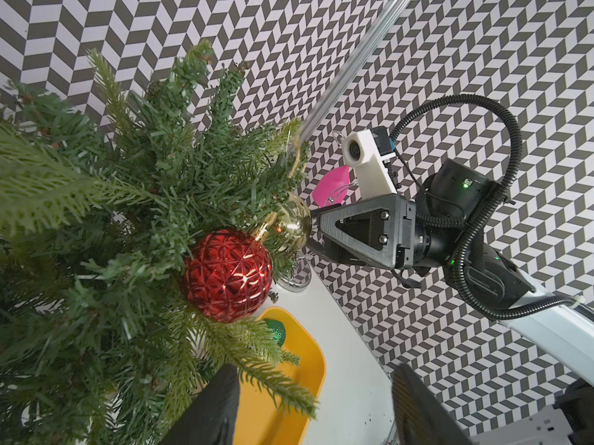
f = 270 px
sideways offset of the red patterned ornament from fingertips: left: 0.039 m
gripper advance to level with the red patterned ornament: 0.055 m
